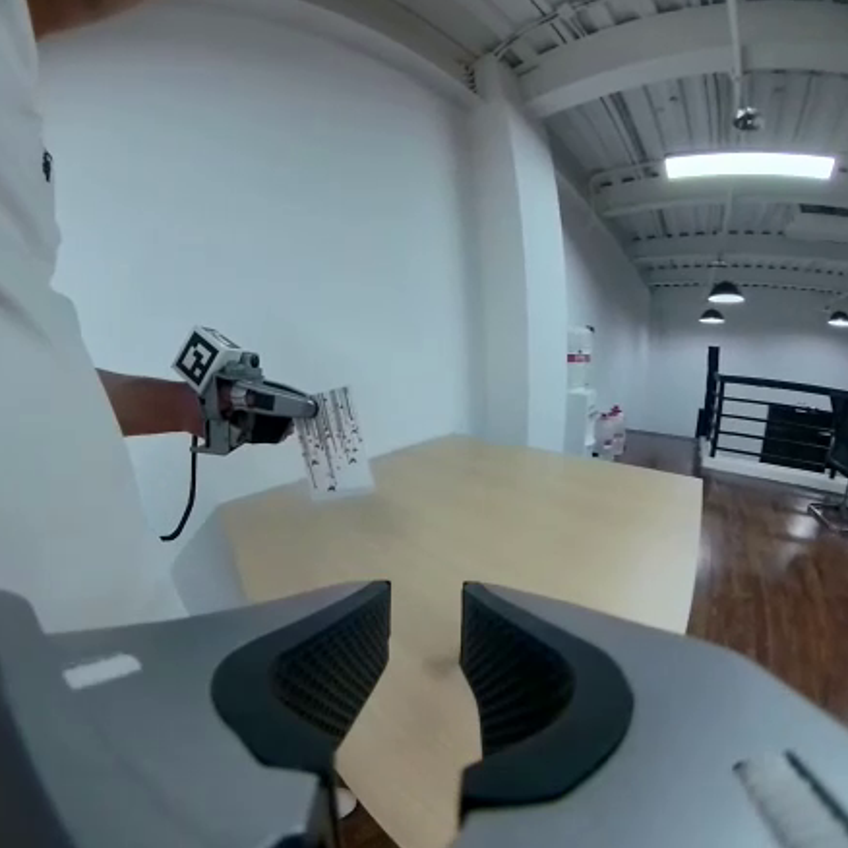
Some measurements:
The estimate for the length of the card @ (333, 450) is 12.5 cm.
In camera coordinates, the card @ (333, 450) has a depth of 35.0 cm.
